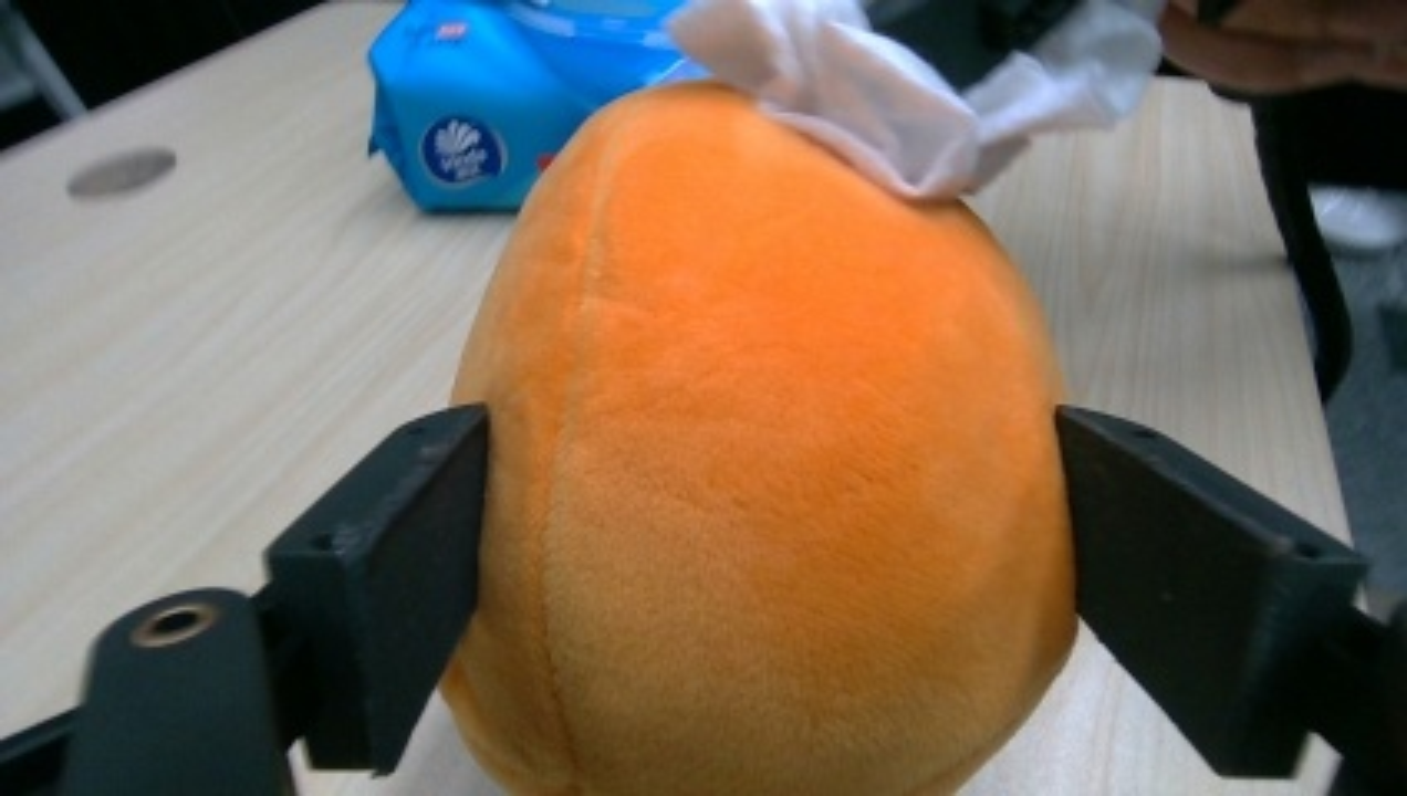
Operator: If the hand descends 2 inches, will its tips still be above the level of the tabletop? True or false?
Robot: True.
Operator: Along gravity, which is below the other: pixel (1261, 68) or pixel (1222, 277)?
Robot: Pixel (1222, 277).
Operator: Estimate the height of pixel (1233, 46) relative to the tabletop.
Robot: Around 3.9 inches.
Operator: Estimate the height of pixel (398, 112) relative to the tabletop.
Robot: Around 1.9 inches.
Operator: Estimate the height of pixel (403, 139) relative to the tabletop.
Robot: Around 1.5 inches.
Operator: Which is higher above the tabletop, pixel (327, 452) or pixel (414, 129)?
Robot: Pixel (414, 129).
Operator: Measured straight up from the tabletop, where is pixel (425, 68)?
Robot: Around 2.4 inches.
